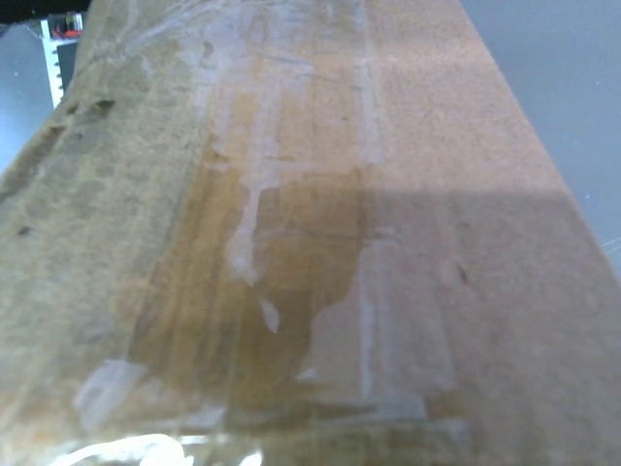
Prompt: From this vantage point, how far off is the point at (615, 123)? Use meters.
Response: Roughly 0.319 meters.

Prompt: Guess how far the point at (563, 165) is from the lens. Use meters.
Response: Roughly 0.327 meters.

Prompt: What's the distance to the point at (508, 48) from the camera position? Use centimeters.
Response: Roughly 32.2 centimeters.

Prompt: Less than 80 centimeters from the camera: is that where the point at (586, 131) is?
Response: Yes.

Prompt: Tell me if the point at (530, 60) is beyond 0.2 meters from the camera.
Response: Yes.

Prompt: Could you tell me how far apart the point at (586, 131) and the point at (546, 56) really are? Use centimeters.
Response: Roughly 7.2 centimeters.

